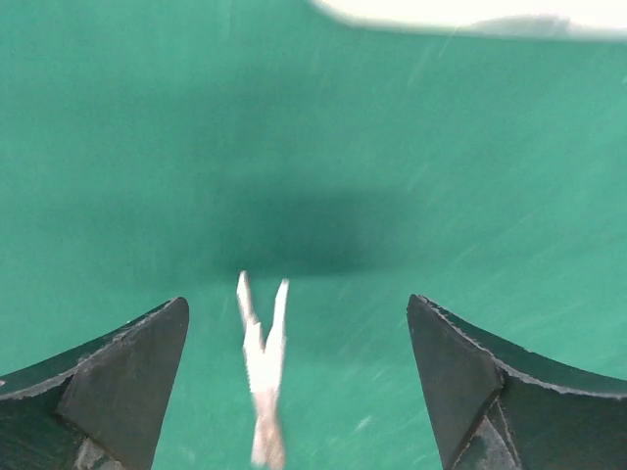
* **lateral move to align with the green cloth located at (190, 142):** 0.048 metres left
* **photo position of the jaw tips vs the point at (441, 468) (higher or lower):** higher
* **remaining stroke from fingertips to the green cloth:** 0.061 metres
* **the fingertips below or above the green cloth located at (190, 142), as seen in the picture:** below
